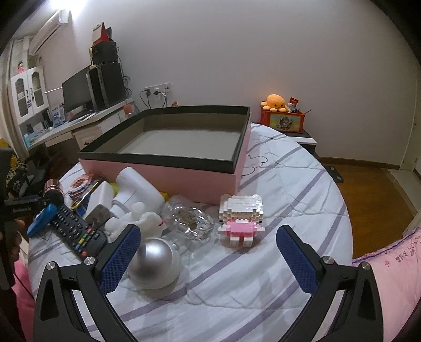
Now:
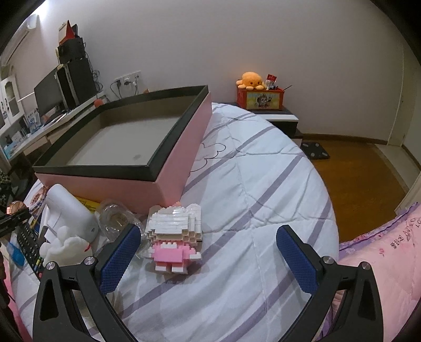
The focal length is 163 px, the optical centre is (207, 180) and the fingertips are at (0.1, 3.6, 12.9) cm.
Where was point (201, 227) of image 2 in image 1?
[263, 211]
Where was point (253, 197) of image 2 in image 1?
[292, 196]
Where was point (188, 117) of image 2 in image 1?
[244, 132]
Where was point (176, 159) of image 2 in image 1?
[240, 162]
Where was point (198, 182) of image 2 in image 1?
[250, 183]
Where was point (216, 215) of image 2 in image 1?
[267, 206]
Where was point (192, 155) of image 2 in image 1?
[243, 162]
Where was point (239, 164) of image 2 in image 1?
[279, 172]
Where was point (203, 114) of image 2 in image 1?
[248, 131]
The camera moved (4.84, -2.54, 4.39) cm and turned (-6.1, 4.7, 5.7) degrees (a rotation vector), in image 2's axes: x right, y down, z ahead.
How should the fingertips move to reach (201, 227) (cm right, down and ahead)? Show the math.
Match in image 1: (263, 211)
Lens distortion: too large to triangulate
Estimated depth ~ 11.8 cm
Right of the camera = (x - centre x) * depth / focal length = (201 - 207) * 11.8 / 163 = -0.4 cm
Down from the camera = (y - centre y) * depth / focal length = (227 - 180) * 11.8 / 163 = 3.4 cm
From the fingertips = (right, down, depth) - fingertips = (-0.4, 3.4, 11.8) - (0.1, 3.6, 12.9) = (-0.5, -0.2, -1.1) cm
Between the fingers? yes
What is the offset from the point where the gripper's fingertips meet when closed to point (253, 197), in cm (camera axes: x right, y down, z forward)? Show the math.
Match in image 1: (292, 196)
Lens distortion: noticeable, but triangulation still works here
With the camera's turn undone = (292, 196) rotated by (6.1, -4.7, -5.7) degrees = (276, 171)
Shift in y = 171 - 197 = -26 px
Pixels from centre = 171 - 180 = -9 px
Depth = (focal length * move down - pixels from centre * move ahead) / shift = (163 * (-2.54) - (-9) * 4.39) / (-26) = (-414.02 - (-39.51)) / (-26) = -374.51 / (-26) = 14.4 cm
Right of the camera ~ 4.3 cm
Down from the camera ~ 1.6 cm
From the fingertips = (right, down, depth) - fingertips = (4.3, 1.6, 14.4) - (0.1, 3.6, 12.9) = (4.2, -2.0, 1.5) cm
Between the fingers? no
